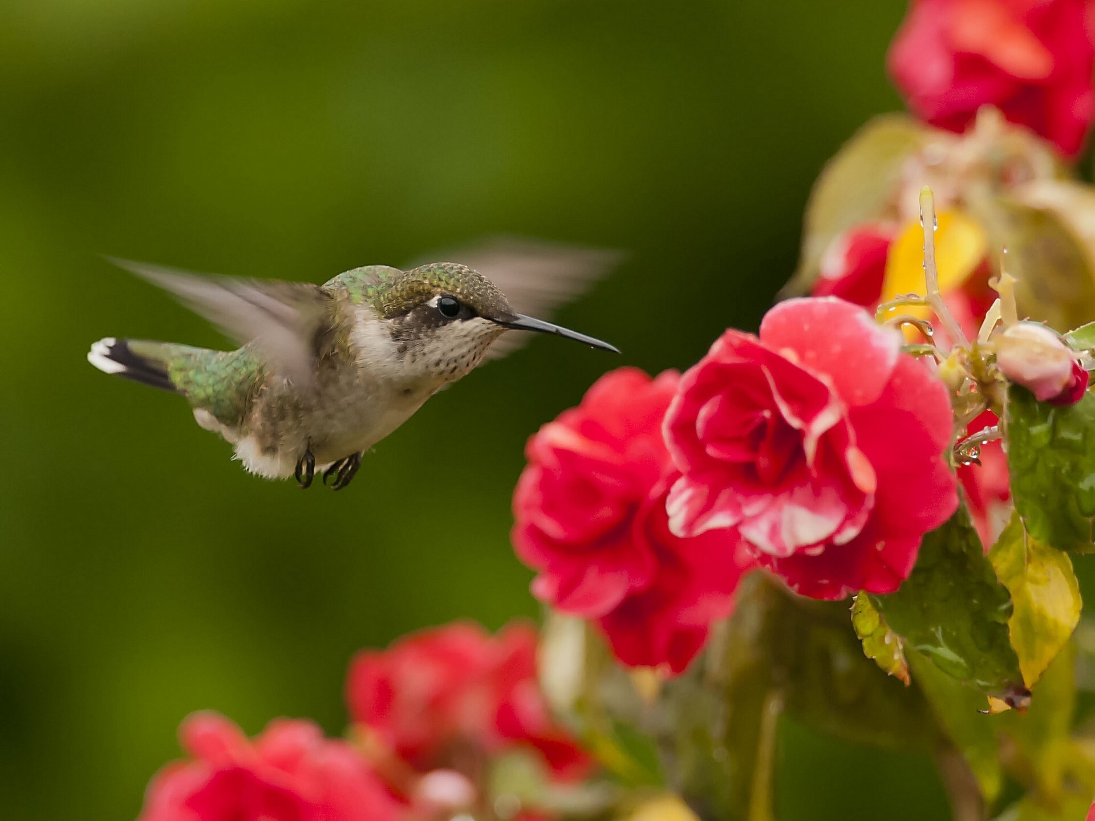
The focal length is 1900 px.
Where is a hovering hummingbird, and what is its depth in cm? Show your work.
Pixel: (342, 352)
Edge pixels: (101, 369), (609, 264)
Size in the image = sqrt((609 - 101)^2 + (369 - 264)^2) = 519 px
Physical size ≈ 8.7 cm
Depth = focal length * physical size / size in the image = 1900 * 8.7 / 519 = 31.8 cm
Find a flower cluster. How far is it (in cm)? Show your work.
Pixel: (737, 478)
Edge pixels: (527, 560), (947, 398)
Size in the image = sqrt((947 - 527)^2 + (560 - 398)^2) = 450 px
Physical size ≈ 6.1 cm
Depth = focal length * physical size / size in the image = 1900 * 6.1 / 450 = 25.8 cm
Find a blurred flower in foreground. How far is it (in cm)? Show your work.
Pixel: (620, 525)
Edge pixels: (578, 407), (672, 670)
Size in the image = sqrt((672 - 578)^2 + (670 - 407)^2) = 279 px
Physical size ≈ 4.8 cm
Depth = focal length * physical size / size in the image = 1900 * 4.8 / 279 = 32.7 cm
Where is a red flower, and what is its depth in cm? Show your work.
Pixel: (815, 448)
Edge pixels: (712, 347), (917, 548)
Size in the image = sqrt((917 - 712)^2 + (548 - 347)^2) = 287 px
Physical size ≈ 3.9 cm
Depth = focal length * physical size / size in the image = 1900 * 3.9 / 287 = 25.8 cm
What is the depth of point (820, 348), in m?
0.257
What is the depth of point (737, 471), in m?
0.260
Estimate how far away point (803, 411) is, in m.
0.257
